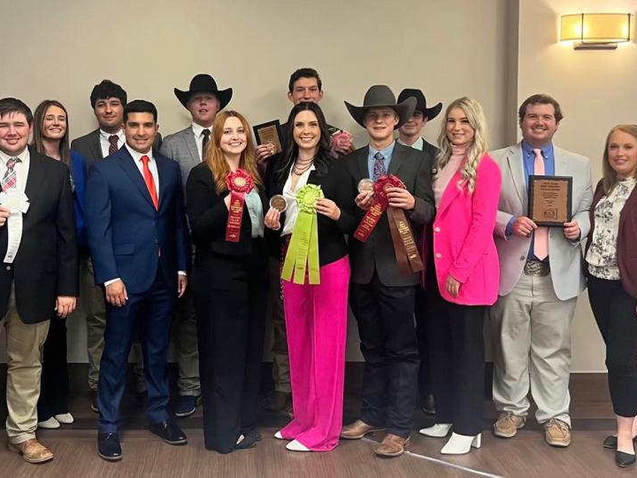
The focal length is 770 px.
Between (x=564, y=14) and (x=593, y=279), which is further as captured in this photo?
(x=564, y=14)

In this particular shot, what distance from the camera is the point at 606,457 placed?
3669 mm

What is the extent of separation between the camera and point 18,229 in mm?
3285

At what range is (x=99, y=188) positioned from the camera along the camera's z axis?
3485mm

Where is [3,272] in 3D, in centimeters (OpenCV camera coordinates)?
(-137, 14, 327)

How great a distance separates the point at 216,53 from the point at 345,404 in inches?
88.8

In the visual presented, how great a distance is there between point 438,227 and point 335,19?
1.82 meters

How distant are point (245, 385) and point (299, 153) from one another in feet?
3.78

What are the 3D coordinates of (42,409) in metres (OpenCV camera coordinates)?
(-1.43, 0.88, 3.91)

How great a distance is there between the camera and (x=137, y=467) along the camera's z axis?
136 inches

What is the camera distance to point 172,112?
468 centimetres

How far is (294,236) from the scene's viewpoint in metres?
3.45

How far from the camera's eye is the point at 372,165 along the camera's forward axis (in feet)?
11.8

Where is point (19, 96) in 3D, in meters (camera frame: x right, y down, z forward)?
(-1.83, -0.87, 4.61)

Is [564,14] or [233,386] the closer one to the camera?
[233,386]

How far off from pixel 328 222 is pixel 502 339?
1124 mm

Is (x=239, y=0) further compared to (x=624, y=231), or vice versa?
(x=239, y=0)

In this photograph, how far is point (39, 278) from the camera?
11.0 ft

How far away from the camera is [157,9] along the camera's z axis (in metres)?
4.66

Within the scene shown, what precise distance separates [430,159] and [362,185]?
1.33 ft

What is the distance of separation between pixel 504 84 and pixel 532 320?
162 cm
